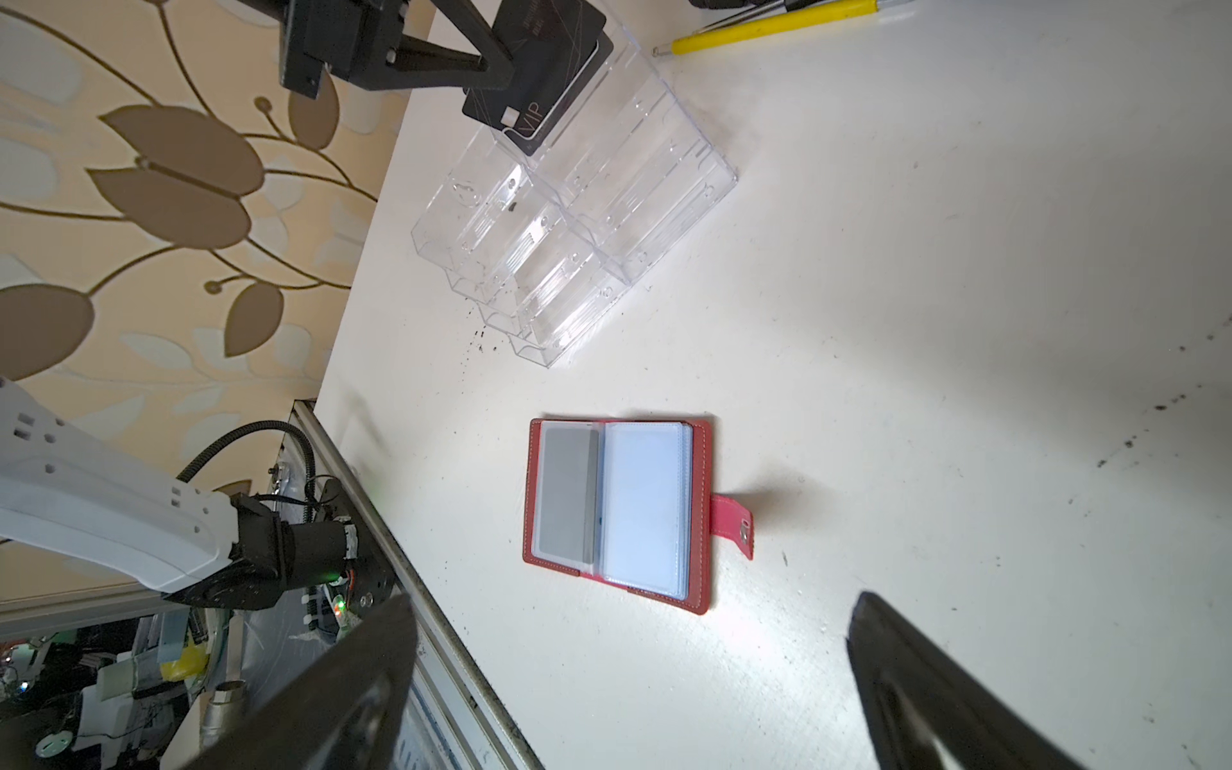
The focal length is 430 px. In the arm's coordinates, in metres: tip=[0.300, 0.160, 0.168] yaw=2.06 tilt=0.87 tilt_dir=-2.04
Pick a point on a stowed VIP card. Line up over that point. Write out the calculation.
Stowed VIP card: pixel (554, 38)
Going straight down, the gripper lands at: (800, 541)
Offset right in the picture: about -0.095 m
Offset up in the picture: about 0.260 m
Picture right, in the arm's axes = (cos(yaw), sin(yaw)) = (cos(2.06), sin(2.06)) = (-0.470, 0.883)
Picture up, in the arm's axes = (-sin(yaw), cos(yaw)) = (-0.883, -0.470)
Move = offset right * picture right + offset up * picture up = -0.095 * (-0.470, 0.883) + 0.260 * (-0.883, -0.470) = (-0.185, -0.206) m
Target = tip + move = (0.300, 0.160) + (-0.185, -0.206) = (0.115, -0.046) m
Distance to move = sqrt((-0.185)^2 + (-0.206)^2) = 0.277 m
Lined up already (within 0.02 m)? 0.277 >= 0.02, so no
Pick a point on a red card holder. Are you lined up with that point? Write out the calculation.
Red card holder: pixel (720, 517)
Going straight down, the gripper lands at: (800, 541)
Offset right in the picture: about -0.041 m
Offset up in the picture: about 0.010 m
Picture right, in the arm's axes = (cos(yaw), sin(yaw)) = (cos(2.06), sin(2.06)) = (-0.470, 0.883)
Picture up, in the arm's axes = (-sin(yaw), cos(yaw)) = (-0.883, -0.470)
Move = offset right * picture right + offset up * picture up = -0.041 * (-0.470, 0.883) + 0.010 * (-0.883, -0.470) = (0.010, -0.041) m
Target = tip + move = (0.300, 0.160) + (0.010, -0.041) = (0.310, 0.119) m
Distance to move = sqrt(0.010^2 + (-0.041)^2) = 0.042 m
Lined up (within 0.02 m)? 0.042 >= 0.02, so no
